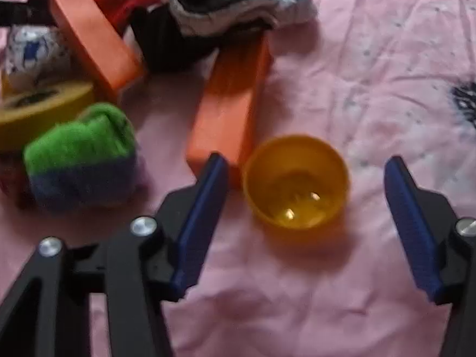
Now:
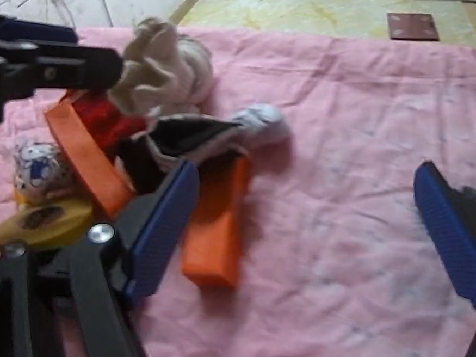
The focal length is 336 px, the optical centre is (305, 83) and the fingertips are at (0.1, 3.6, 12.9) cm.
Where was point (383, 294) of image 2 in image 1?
[426, 177]
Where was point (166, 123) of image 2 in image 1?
out of view
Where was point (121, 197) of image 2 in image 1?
[128, 71]
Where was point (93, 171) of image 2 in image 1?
[98, 43]
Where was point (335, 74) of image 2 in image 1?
out of view
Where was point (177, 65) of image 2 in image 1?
out of view
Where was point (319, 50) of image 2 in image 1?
out of view
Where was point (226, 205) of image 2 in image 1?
[248, 83]
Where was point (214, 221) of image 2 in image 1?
[233, 98]
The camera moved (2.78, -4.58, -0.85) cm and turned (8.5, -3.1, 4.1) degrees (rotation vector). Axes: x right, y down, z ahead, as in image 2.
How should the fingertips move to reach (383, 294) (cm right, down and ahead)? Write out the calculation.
In image 1: (426, 177)
Lens distortion: noticeable, but triangulation still works here
With the camera's turn undone = (426, 177) rotated by (-8.5, 3.1, -4.1) degrees = (463, 226)
Parallax in x = 463 - 383 = 80 px
Pixels from centre = 463 - 305 = 158 px
Depth = (focal length · move right - pixels from centre · move ahead) / parallax = (336 · 2.78 - 158 · (-0.85)) / 80 = (934.08 - (-134.3)) / 80 = 1068.38 / 80 = 13.4 cm
Right of the camera ≈ 3.7 cm
Down from the camera ≈ 10.1 cm
Offset = (right, down, depth) - fingertips = (3.7, 10.1, 13.4) - (0.1, 3.6, 12.9) = (3.6, 6.5, 0.5) cm
Is that point where the fingertips would close? no
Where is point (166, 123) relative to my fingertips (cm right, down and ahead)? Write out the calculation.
In image 1: out of view, so can't triangulate
Depth by eye ≈ 17.0 cm
Right of the camera ≈ -7.5 cm
Down from the camera ≈ 2.2 cm
Offset = (right, down, depth) - fingertips = (-7.5, 2.2, 17.0) - (0.1, 3.6, 12.9) = (-7.6, -1.4, 4.1) cm
Is that point where the fingertips would close? no
